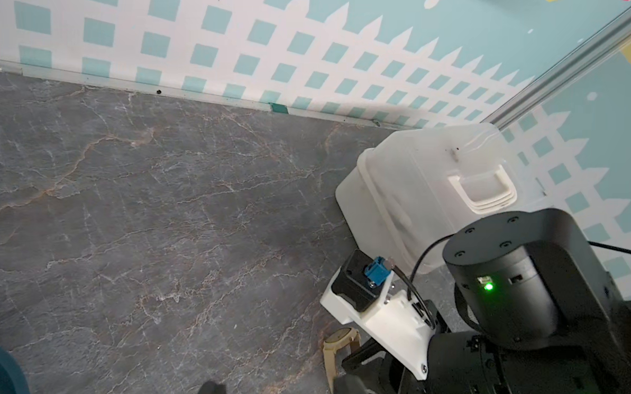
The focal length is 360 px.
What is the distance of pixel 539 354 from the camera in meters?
0.230

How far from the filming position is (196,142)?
1.370 ft

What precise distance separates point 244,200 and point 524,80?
0.653m

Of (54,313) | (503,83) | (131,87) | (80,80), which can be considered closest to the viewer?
(54,313)

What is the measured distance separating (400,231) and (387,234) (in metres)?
0.016

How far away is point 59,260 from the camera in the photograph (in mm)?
279

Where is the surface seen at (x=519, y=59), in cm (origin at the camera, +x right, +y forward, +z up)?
(36.5, 69.9, 23.5)

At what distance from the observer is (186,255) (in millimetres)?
345

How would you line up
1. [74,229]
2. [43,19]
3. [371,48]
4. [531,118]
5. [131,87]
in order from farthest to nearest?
[531,118]
[371,48]
[131,87]
[43,19]
[74,229]

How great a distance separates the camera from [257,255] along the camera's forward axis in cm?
39.2

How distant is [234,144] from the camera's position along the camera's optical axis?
450mm

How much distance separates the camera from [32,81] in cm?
33.8

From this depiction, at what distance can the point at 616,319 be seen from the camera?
8.14 inches

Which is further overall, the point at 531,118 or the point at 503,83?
the point at 531,118

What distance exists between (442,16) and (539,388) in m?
0.466

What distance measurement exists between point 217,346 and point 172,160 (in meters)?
0.196

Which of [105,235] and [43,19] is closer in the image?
[105,235]

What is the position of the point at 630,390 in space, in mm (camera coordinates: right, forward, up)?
(164, 206, -96)

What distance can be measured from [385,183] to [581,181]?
1.730 feet

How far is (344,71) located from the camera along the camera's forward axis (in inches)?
22.00

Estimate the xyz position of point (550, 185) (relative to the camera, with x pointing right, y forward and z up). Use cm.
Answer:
(47.5, 78.9, 2.2)

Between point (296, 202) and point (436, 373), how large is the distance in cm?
24.7

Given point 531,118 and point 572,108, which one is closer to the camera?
point 572,108
